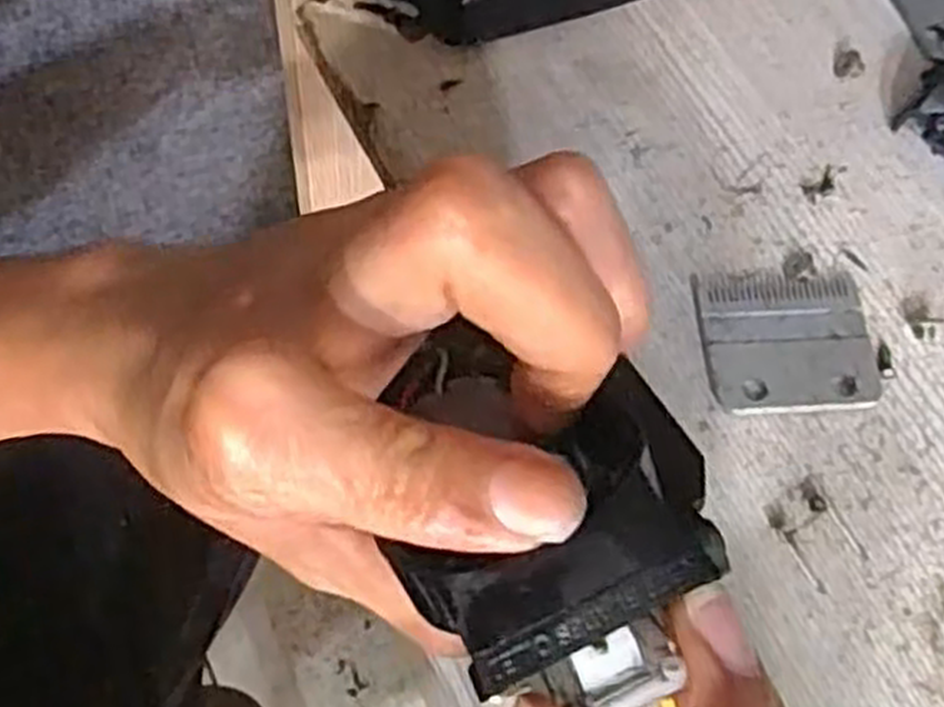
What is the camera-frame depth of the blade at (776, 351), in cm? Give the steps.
Edge pixels: (700, 343), (874, 343)
Physical size across the view ≈ 4.9 cm
Size in the image = 874 - 700 = 174 px
Focal length ≈ 1000 px
Distance = focal length * physical size / size in the image = 1000 * 4.9 / 174 = 28.2 cm
